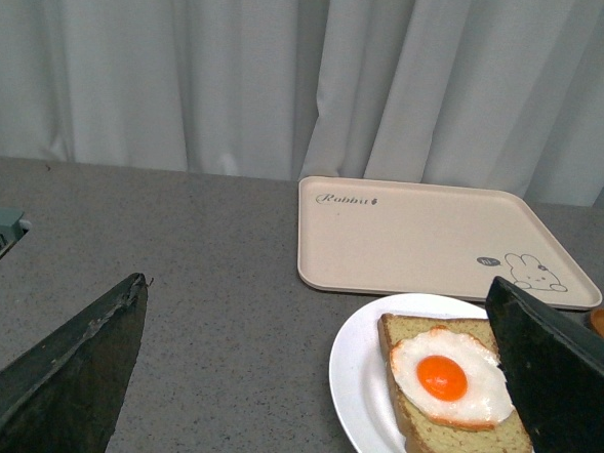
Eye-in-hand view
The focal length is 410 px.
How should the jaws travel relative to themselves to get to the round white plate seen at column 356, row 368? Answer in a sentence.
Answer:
Shift 2.5 in right, 9.7 in down and 6.9 in forward.
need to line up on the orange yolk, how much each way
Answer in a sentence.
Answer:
You'd go 5.4 in right and 9.3 in down.
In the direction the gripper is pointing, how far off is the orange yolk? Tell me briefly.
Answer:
Roughly 6.1 in.
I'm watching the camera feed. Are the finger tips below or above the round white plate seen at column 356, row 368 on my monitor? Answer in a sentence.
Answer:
The finger tips appear above the round white plate seen at column 356, row 368 in the image.
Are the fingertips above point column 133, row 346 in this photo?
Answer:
Yes.
